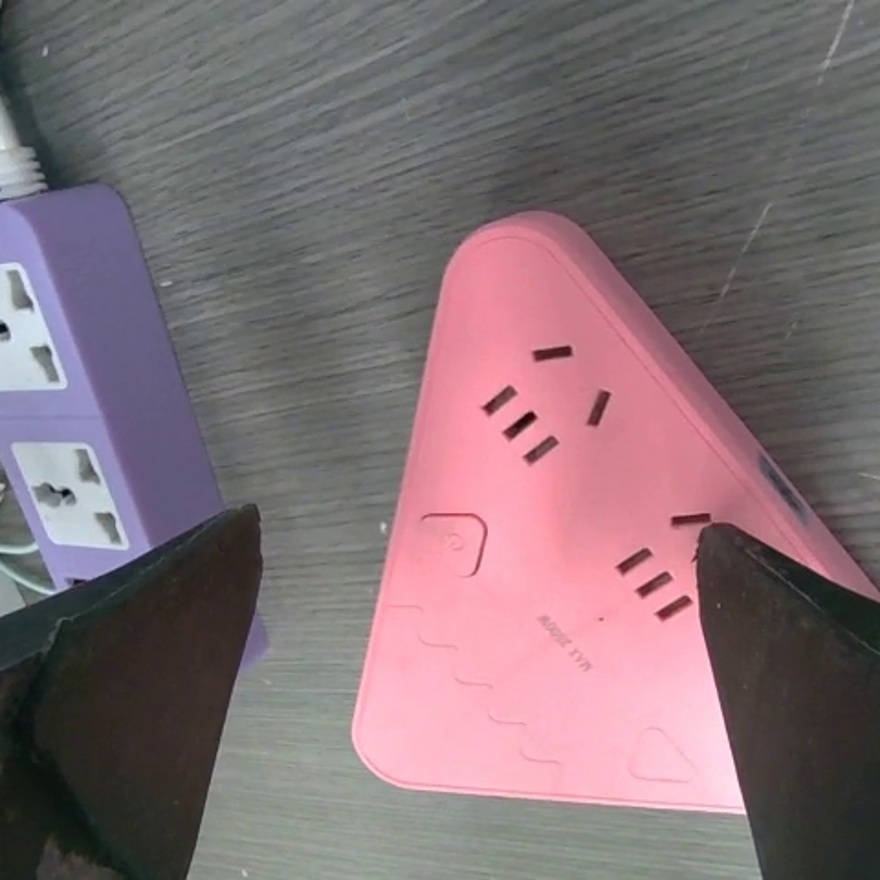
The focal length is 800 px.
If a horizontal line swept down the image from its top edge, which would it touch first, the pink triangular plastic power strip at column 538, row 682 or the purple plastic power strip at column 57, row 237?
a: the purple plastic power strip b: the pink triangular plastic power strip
a
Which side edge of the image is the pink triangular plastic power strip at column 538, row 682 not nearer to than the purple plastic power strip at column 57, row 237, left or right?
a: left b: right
a
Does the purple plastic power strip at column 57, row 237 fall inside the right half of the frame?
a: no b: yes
a
